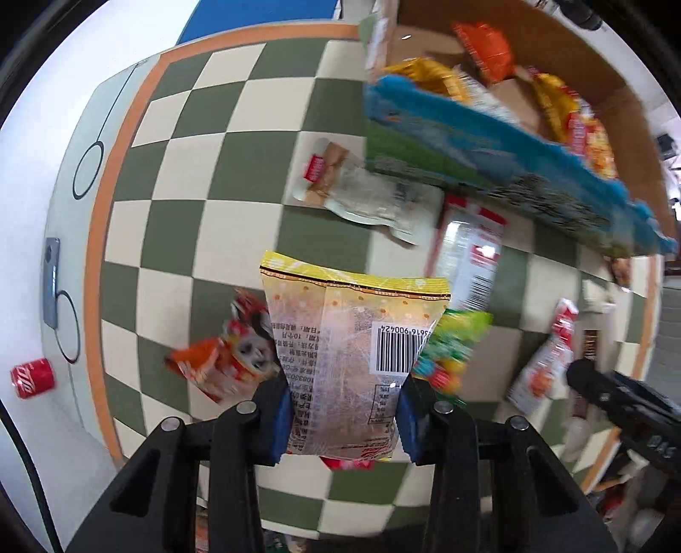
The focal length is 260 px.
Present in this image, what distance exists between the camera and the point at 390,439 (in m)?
0.092

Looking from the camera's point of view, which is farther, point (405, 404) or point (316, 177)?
point (316, 177)

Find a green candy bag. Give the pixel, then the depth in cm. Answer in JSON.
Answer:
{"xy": [451, 345], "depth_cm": 17.2}

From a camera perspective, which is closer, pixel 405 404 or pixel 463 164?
pixel 405 404

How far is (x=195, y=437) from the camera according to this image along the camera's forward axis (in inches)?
2.44

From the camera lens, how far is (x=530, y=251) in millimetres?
195

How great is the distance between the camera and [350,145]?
0.654ft

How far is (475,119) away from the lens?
95 mm

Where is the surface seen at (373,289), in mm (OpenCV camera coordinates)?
(11, 1, 94)

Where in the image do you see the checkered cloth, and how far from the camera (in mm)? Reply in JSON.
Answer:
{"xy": [192, 170], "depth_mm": 206}

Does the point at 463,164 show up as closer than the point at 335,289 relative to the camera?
No

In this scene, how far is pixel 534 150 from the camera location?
9.8 centimetres

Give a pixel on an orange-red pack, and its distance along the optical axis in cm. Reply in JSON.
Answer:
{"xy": [221, 362], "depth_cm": 17.4}

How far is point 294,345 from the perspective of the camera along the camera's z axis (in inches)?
3.46

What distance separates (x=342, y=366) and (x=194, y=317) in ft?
0.596

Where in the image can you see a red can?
[32,379]

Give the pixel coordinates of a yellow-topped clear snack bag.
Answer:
(345, 353)

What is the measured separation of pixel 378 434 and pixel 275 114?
0.851 feet

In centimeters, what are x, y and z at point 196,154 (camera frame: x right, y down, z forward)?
(-14.6, -13.4, 20.5)

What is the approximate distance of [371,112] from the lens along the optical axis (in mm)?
113

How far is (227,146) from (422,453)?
0.873 feet

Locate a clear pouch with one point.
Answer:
(362, 192)

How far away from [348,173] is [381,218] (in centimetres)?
4.7
